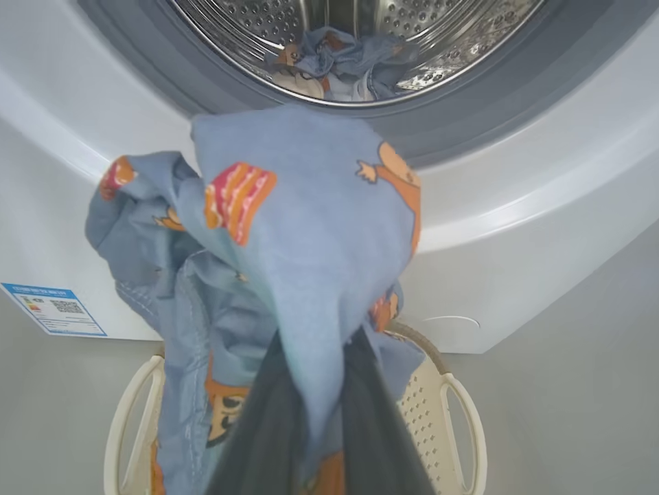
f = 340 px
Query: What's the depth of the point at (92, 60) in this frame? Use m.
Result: The depth is 0.182 metres.
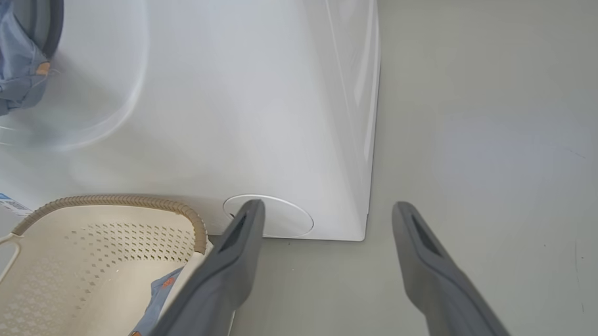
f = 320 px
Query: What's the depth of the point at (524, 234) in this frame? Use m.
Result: The depth is 0.356 metres.
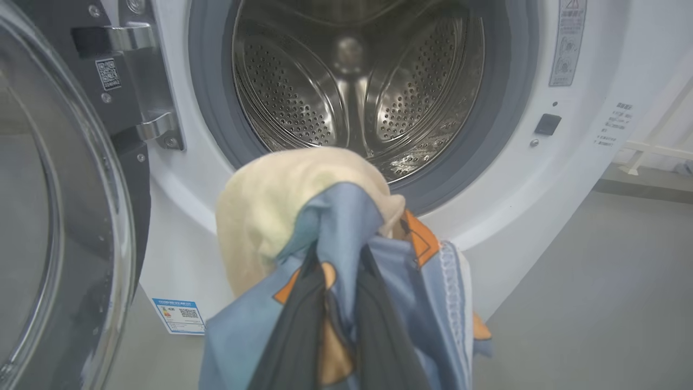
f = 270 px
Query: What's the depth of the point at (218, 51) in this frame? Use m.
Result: The depth is 0.233 metres.
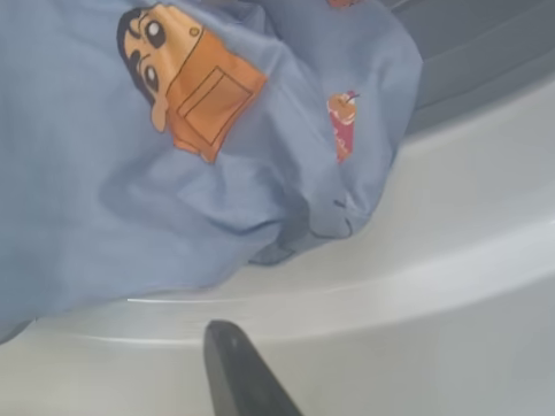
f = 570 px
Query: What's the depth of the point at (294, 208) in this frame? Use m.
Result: The depth is 0.168 metres.
